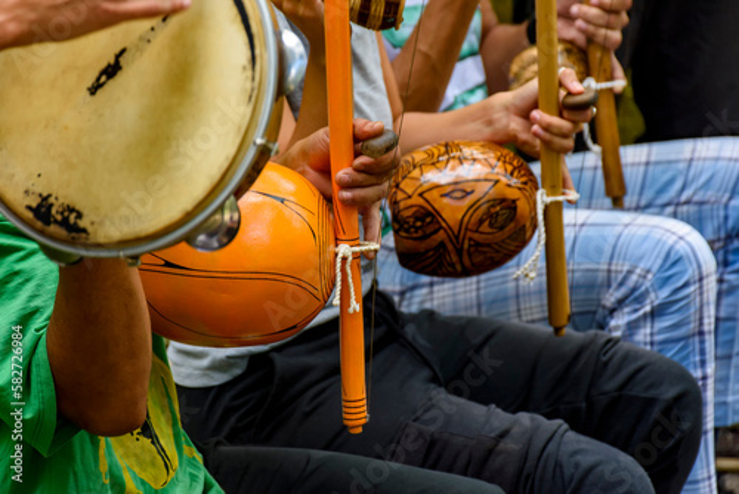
Side to side, the width of the white string tied on gourd located at (541, 231) is about 0.01 meters.
A ruler laid along the orange gourd located at (249, 271) would read about 0.18 meters.
Straight-line distance, the white string tied on gourd located at (541, 231) to the orange gourd located at (249, 271): 0.45 meters.
Looking through the camera, the white string tied on gourd located at (541, 231) is about 1.49 meters away.
